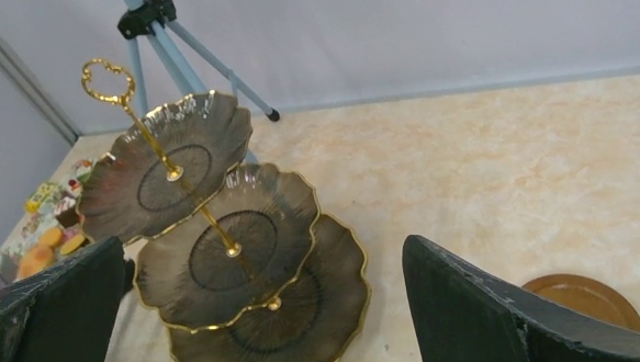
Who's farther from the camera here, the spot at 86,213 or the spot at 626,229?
The spot at 626,229.
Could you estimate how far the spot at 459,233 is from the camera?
About 56.7 cm.
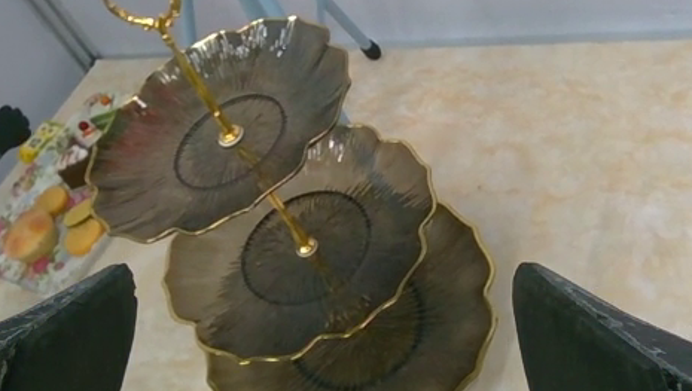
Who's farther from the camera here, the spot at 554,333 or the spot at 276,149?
The spot at 276,149.
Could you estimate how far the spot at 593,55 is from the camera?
About 66.8 cm.
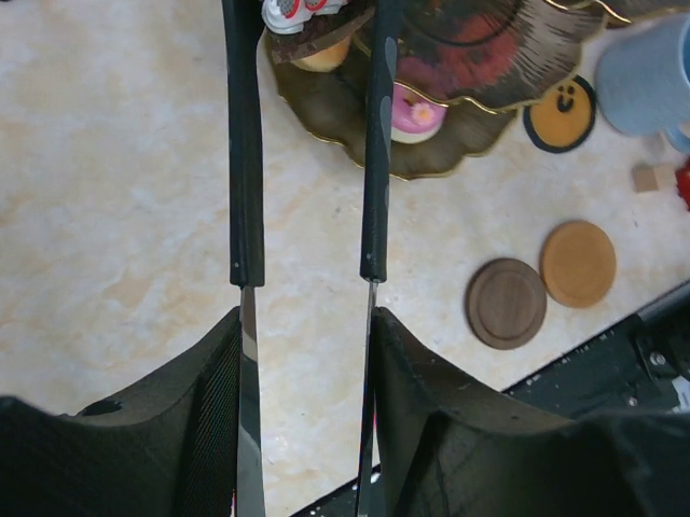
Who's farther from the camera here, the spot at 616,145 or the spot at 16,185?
The spot at 616,145.
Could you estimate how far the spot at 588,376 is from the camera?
About 50.2 cm.
